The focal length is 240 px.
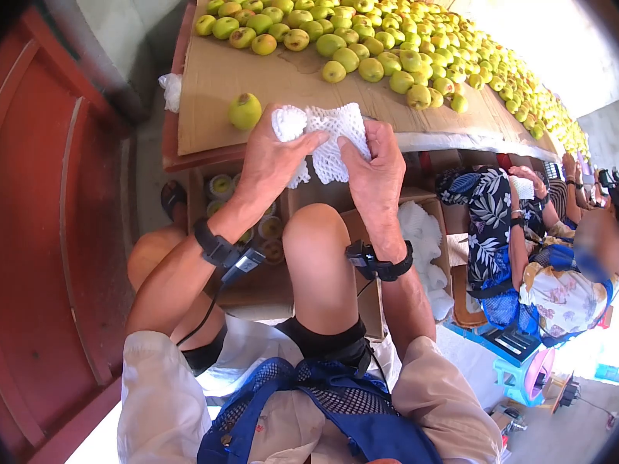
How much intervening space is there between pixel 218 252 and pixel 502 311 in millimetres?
775

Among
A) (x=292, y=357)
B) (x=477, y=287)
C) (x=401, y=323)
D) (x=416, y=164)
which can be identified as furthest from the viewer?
(x=416, y=164)

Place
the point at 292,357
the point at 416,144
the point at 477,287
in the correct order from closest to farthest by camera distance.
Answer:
the point at 292,357 → the point at 416,144 → the point at 477,287

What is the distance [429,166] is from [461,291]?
0.515m

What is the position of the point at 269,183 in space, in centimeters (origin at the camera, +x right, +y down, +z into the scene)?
(-4.6, -5.5, 26.4)

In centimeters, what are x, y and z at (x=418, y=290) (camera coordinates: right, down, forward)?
(16.6, 8.7, 32.5)

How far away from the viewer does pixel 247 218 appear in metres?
0.273

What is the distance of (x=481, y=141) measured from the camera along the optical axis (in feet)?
1.771

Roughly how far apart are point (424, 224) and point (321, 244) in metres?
0.475

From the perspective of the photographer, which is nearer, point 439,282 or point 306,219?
point 306,219

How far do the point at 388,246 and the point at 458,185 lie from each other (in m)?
0.499

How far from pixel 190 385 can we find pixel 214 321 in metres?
0.143

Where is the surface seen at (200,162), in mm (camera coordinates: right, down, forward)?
(-212, -137, 415)

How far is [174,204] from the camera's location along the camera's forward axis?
2.313 feet

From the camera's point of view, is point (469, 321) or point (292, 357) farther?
point (469, 321)

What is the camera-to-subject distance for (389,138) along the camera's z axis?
264 millimetres

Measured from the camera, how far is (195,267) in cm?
26.4

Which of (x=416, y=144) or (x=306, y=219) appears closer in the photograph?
(x=306, y=219)

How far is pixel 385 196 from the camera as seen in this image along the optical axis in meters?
0.274

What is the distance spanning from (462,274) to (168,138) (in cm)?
93.3

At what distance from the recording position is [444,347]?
2.949 ft

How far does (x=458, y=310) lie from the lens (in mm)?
683

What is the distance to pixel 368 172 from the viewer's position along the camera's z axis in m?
0.274
